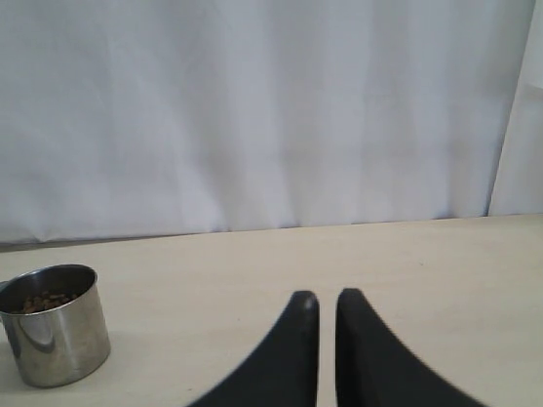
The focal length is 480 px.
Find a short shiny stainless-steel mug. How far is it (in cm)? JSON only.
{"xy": [59, 344], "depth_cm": 40.7}
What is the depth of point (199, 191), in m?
0.676
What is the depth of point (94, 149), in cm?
64.1
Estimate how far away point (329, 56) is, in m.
0.608
